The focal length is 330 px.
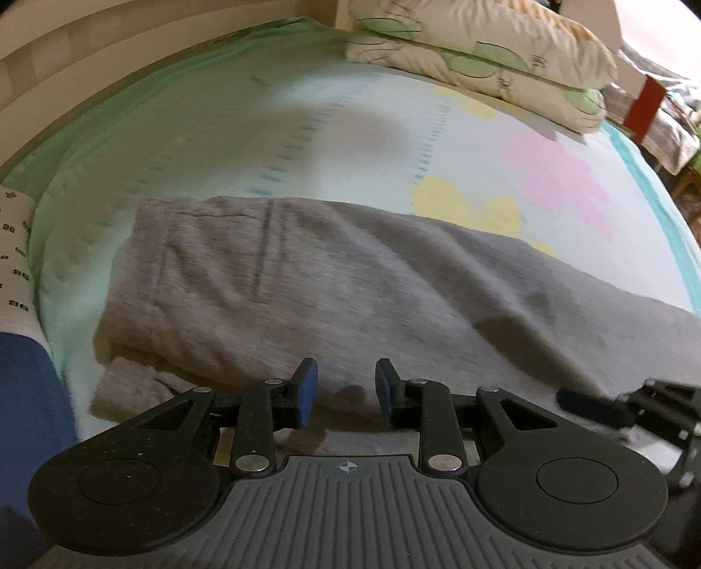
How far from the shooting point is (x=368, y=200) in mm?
315

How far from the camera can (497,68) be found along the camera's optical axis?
53.4cm

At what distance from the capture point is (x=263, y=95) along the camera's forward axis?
0.44 meters

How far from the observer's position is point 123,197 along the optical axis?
0.919ft

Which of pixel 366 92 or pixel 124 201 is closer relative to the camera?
pixel 124 201

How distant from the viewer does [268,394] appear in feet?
0.30

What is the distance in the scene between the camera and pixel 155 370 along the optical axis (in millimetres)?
178

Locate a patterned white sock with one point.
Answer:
(17, 280)

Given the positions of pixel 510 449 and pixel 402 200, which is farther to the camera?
pixel 402 200

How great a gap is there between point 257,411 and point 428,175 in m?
0.35

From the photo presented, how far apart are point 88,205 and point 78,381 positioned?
0.21 meters

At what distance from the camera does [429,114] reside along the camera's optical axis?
468 mm

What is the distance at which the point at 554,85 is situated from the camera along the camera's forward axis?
0.51m

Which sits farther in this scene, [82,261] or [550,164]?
[550,164]

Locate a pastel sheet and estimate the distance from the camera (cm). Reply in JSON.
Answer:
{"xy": [306, 131], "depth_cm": 38.3}

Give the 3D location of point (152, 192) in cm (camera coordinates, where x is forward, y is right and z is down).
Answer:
(28.9, -20.6, -11.0)

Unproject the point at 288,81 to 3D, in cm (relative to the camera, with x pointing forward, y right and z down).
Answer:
(48.9, -10.7, -38.4)

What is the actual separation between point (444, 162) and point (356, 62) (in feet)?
1.42

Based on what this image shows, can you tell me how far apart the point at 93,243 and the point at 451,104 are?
598 mm
